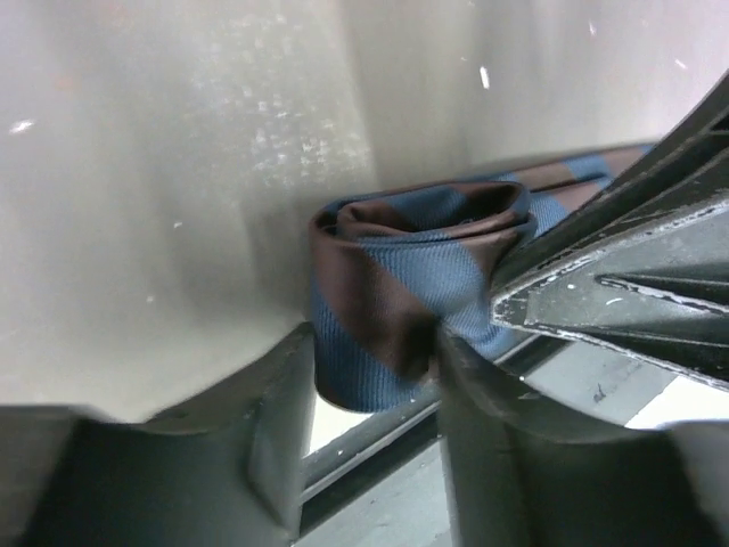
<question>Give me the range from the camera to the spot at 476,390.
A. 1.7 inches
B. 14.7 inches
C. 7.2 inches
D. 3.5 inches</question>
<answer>D. 3.5 inches</answer>
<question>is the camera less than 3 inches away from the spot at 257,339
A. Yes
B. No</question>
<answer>B. No</answer>
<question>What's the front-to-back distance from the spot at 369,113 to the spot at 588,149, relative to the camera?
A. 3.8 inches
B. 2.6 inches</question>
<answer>B. 2.6 inches</answer>
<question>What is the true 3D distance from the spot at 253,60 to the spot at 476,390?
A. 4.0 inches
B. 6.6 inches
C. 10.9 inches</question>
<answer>A. 4.0 inches</answer>
